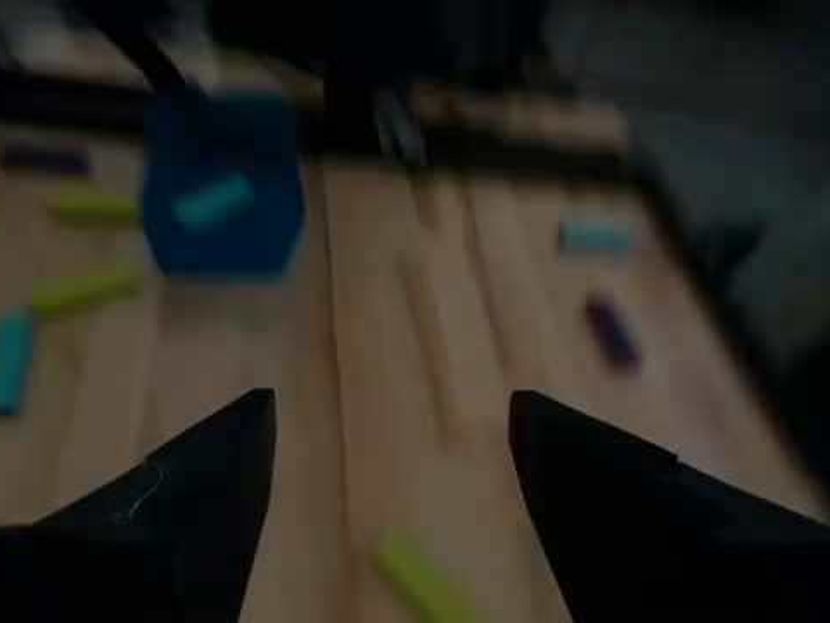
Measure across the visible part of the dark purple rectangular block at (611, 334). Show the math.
Real size ≈ 7.4 cm
Endpoints: (591, 297), (629, 367)
Size in pixels = √((629 − 591)² + (367 − 297)²) = 80 px
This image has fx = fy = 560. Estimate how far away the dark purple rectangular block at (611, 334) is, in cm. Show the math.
Depth = focal length × real size / size in pixels = 560 × 7.4 / 80 = 51.8 cm
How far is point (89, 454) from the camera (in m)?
0.355
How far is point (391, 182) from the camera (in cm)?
58.9
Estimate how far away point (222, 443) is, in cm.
7.9
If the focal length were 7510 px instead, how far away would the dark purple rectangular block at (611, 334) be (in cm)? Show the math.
Depth = focal length × real size / size in pixels = 7510 × 7.4 / 80 = 694.7 cm
